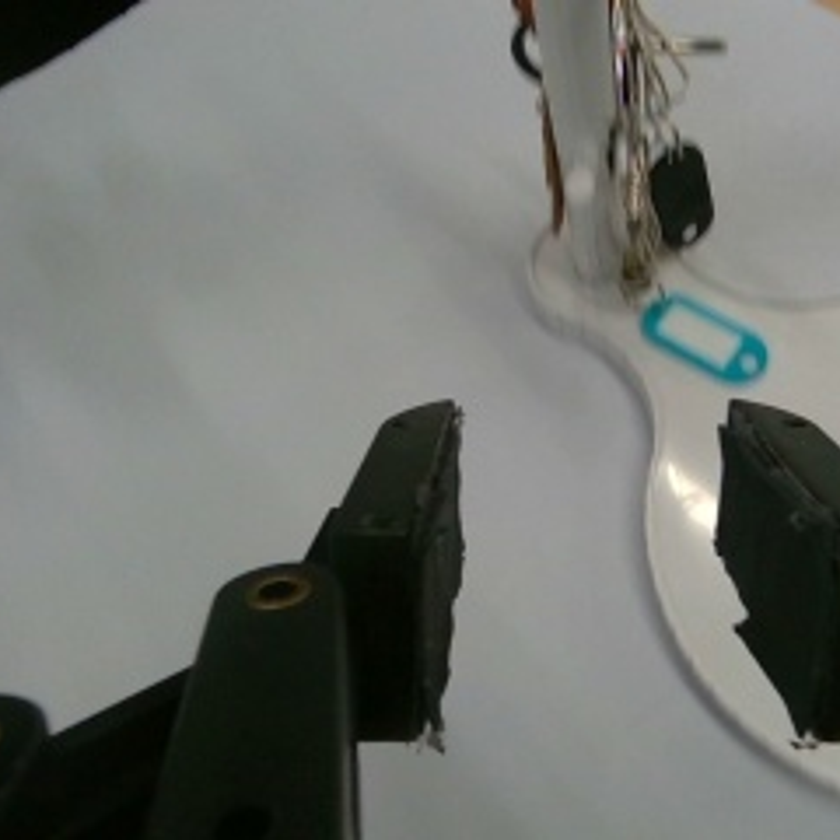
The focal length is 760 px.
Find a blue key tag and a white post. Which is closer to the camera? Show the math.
Blue key tag: at (701, 337), depth ≈ 27.6 cm
White post: at (572, 120), depth ≈ 22.3 cm
Depths: 22.3 < 27.6
Closer: white post
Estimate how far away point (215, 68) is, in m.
0.401
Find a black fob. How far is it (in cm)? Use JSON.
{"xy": [680, 197], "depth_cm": 27.9}
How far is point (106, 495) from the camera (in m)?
0.304
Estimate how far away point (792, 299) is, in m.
0.290
